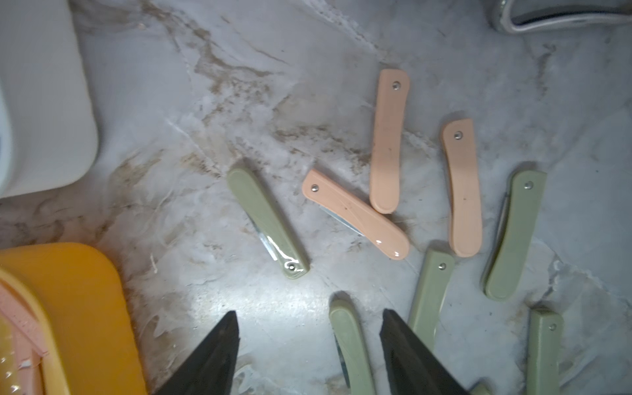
How would the gripper need to translate, in its own coordinates, for its tips to touch the loose fruit knives located at (387, 140)? right by 5.5 centimeters, up by 4.9 centimeters, forward by 10.3 centimeters
